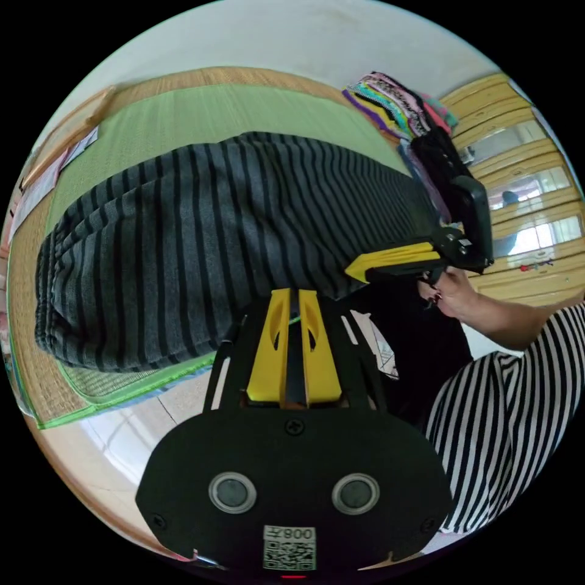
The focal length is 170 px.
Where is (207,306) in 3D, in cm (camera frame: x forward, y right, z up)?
(16.0, -9.0, -0.9)

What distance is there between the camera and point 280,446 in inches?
1.61

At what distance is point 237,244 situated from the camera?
0.600 feet

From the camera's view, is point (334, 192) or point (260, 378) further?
point (334, 192)

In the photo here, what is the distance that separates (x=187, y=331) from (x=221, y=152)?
23.6 cm

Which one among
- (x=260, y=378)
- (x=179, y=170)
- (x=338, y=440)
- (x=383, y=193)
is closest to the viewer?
(x=338, y=440)

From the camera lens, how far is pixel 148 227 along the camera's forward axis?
137mm

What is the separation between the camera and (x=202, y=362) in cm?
16.1

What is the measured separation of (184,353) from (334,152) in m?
0.414

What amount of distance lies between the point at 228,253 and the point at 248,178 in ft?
0.380

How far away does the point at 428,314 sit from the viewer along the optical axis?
31.2 cm

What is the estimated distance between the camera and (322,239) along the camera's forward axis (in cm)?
23.8

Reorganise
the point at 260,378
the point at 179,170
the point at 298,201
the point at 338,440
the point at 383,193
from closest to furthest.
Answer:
the point at 338,440 → the point at 260,378 → the point at 179,170 → the point at 298,201 → the point at 383,193

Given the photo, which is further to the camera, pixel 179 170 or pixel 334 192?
pixel 334 192

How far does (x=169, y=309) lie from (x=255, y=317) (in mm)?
112

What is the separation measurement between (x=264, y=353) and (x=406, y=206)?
519 mm

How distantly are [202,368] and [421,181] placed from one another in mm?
933

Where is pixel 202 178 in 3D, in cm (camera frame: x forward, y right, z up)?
(17.0, -12.1, 15.3)

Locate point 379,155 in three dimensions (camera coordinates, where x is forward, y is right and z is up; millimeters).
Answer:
(443, 298, 510)

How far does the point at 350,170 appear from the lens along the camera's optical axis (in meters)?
0.299

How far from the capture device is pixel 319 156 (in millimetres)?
255

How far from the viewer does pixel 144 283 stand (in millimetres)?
134

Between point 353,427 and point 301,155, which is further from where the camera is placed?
point 301,155
